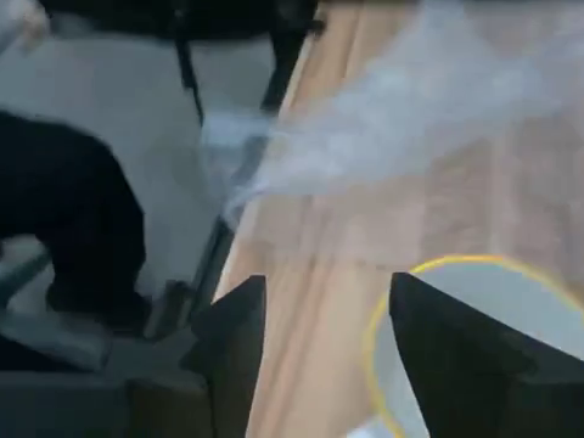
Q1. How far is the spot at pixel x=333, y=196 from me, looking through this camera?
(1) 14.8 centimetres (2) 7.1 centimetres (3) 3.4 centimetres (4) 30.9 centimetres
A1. (4) 30.9 centimetres

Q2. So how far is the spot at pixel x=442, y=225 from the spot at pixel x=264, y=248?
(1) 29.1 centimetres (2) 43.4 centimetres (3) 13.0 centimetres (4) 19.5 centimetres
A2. (3) 13.0 centimetres

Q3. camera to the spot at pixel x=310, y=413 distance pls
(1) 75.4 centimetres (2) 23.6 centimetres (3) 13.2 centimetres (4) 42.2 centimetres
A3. (2) 23.6 centimetres

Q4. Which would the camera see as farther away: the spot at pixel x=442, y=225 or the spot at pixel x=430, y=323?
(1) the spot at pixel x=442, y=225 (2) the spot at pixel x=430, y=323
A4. (1) the spot at pixel x=442, y=225

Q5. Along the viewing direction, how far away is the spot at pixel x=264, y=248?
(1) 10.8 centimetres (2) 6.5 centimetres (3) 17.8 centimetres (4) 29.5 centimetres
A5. (4) 29.5 centimetres

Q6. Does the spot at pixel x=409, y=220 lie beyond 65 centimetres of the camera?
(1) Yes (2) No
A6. (2) No

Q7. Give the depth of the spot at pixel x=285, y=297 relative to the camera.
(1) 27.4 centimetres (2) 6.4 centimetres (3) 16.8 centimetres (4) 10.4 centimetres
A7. (1) 27.4 centimetres

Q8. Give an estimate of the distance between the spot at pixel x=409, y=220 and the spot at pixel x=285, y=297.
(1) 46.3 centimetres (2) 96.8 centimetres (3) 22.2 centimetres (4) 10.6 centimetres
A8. (4) 10.6 centimetres

